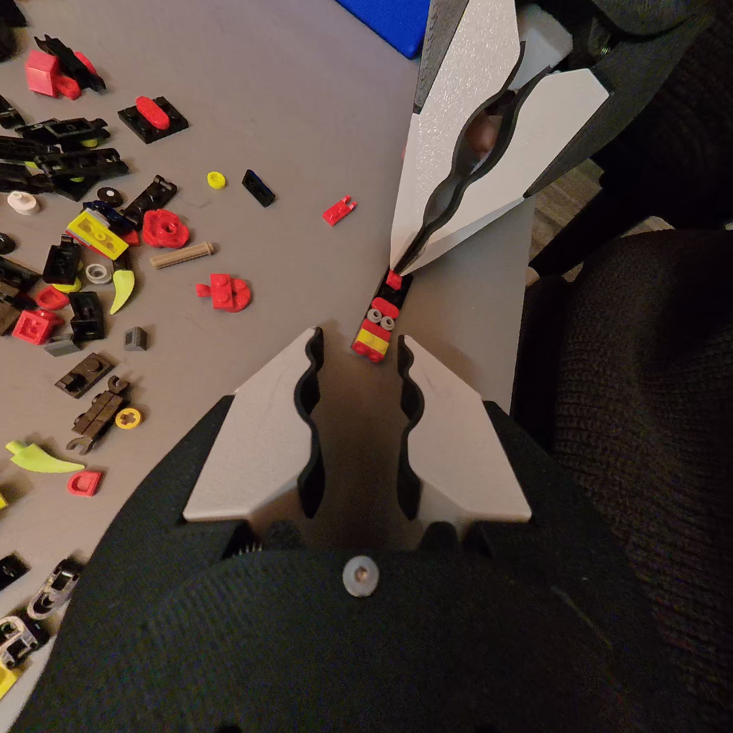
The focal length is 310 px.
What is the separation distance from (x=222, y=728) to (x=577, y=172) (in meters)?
2.437

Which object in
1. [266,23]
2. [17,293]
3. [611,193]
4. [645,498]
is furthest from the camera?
[611,193]

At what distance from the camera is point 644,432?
14.3 centimetres

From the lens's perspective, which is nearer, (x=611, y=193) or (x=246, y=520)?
(x=246, y=520)

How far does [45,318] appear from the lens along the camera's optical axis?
4.29 inches

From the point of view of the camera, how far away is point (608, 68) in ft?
0.368

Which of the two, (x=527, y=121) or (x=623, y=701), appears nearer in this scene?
(x=623, y=701)

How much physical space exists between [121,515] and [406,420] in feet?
0.399

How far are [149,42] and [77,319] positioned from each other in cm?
15.6

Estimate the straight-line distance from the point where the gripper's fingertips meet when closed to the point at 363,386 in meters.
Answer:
0.025

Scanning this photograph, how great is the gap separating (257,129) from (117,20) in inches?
3.14

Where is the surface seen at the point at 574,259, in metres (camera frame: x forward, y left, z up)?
(0.360, -0.244, 0.126)

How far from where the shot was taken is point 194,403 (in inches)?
4.98

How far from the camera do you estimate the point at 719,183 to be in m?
0.227

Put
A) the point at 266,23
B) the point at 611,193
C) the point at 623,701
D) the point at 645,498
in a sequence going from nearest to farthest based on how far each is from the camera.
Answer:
the point at 623,701 → the point at 645,498 → the point at 266,23 → the point at 611,193

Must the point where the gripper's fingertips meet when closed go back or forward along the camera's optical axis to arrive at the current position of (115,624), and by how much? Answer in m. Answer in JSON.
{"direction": "back", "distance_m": 0.105}

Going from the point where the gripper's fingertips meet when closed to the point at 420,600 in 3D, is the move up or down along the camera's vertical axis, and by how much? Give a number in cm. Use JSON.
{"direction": "down", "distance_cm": 5.1}

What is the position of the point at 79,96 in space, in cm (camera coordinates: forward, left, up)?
(13.9, 13.0, 12.2)

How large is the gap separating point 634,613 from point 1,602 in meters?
0.164

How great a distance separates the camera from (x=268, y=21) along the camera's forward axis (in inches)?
7.62

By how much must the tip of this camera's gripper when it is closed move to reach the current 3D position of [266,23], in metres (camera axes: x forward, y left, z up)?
(0.040, 0.063, 0.200)

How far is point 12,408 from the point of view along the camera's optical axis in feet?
0.346

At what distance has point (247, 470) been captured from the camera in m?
0.072

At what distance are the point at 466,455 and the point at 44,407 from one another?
5.60 inches

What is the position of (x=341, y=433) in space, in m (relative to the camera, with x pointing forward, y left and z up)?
(0.147, 0.012, -0.032)

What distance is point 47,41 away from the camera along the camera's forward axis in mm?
132

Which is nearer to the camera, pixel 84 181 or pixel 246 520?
pixel 246 520
